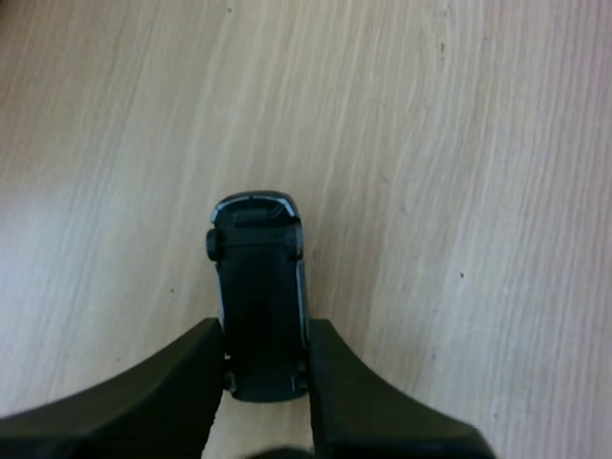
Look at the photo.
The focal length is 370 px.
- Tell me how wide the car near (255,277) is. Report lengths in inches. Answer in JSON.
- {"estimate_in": 1.0}
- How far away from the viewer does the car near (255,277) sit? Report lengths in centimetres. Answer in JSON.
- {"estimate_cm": 11.0}
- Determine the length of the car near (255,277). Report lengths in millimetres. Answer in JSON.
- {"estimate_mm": 64}
